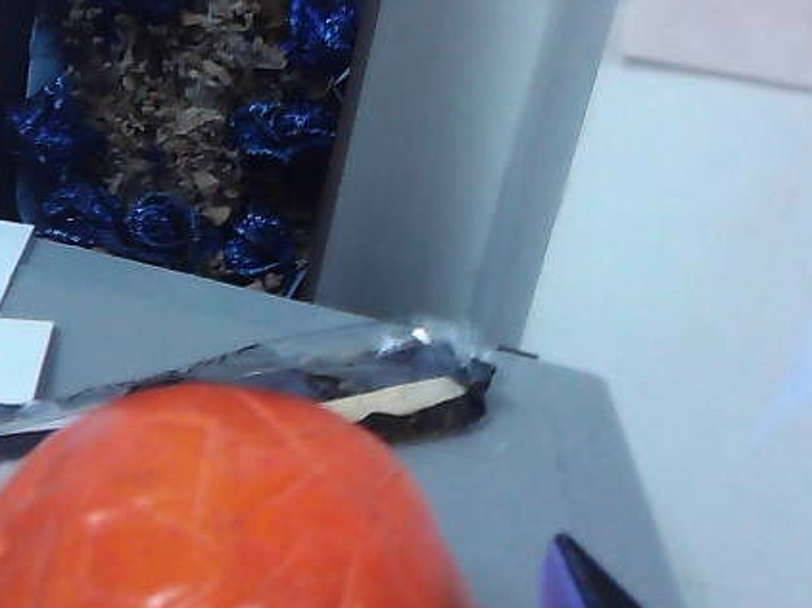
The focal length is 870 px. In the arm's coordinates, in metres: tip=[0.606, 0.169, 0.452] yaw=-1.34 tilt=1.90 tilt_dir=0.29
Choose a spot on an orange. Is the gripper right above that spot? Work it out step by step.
Orange: at (206, 530)
Where the gripper would land: (207, 561)
Offset right in the image ≈ -0.001 m
Offset up in the image ≈ 0.004 m
Image right, in the arm's axes = (cos(yaw), sin(yaw)) = (cos(-1.34), sin(-1.34)) = (0.229, -0.973)
Image up, in the arm's axes = (-sin(yaw), cos(yaw)) = (0.973, 0.229)
Move = offset right × image right + offset up × image up = -0.001 × (0.229, -0.973) + 0.004 × (0.973, 0.229) = (0.004, 0.002) m
New position = tip + move = (0.606, 0.169) + (0.004, 0.002) = (0.610, 0.171) m
Distance to move = √(0.004² + 0.002²) = 0.004 m
Lined up (within 0.02 m)? 0.004 < 0.02, so yes
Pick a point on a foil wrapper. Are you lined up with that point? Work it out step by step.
Foil wrapper: at (325, 378)
Where the gripper would land: (207, 561)
Offset right in the image ≈ 0.023 m
Offset up in the image ≈ 0.154 m
Image right, in the arm's axes = (cos(yaw), sin(yaw)) = (cos(-1.34), sin(-1.34)) = (0.229, -0.973)
Image up, in the arm's axes = (-sin(yaw), cos(yaw)) = (0.973, 0.229)
Move = offset right × image right + offset up × image up = 0.023 × (0.229, -0.973) + 0.154 × (0.973, 0.229) = (0.155, 0.013) m
New position = tip + move = (0.606, 0.169) + (0.155, 0.013) = (0.761, 0.182) m
Distance to move = √(0.155² + 0.013²) = 0.156 m
Lined up (within 0.02 m)? 0.156 ≥ 0.02, so no
